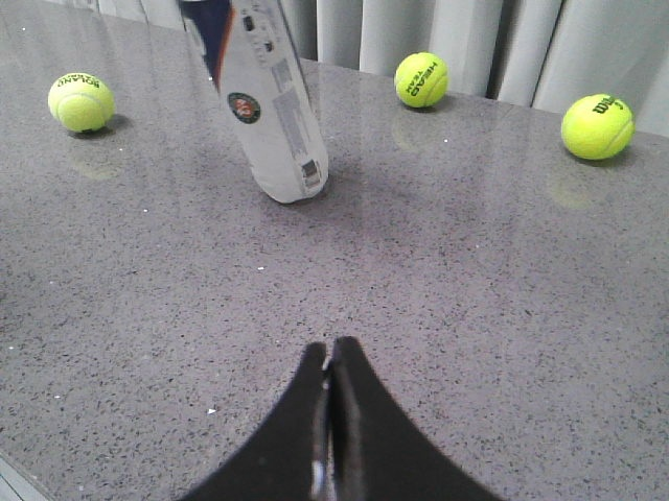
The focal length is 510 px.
- nearest pick (the point at (277,459), the point at (497,323)): The point at (277,459).
- the point at (508,478) z-depth: 29.1 centimeters.
- the point at (118,385) depth: 34.3 centimeters.
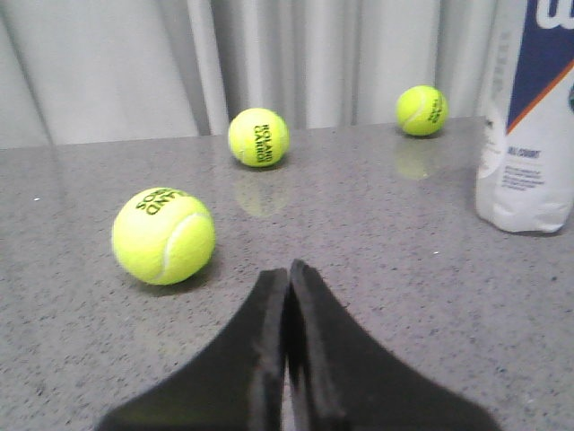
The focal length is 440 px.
- nearest pick (the point at (348,288), the point at (278,127)): The point at (348,288).
- the point at (499,373) z-depth: 23.4 centimeters.
- the point at (239,74) depth: 60.9 centimeters.
